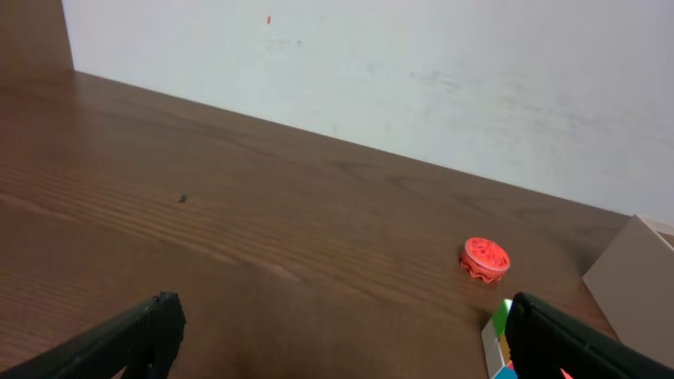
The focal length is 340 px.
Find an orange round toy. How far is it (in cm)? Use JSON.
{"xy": [486, 259], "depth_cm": 37.5}
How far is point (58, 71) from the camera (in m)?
0.590
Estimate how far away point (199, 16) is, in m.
0.536
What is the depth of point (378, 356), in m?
0.275
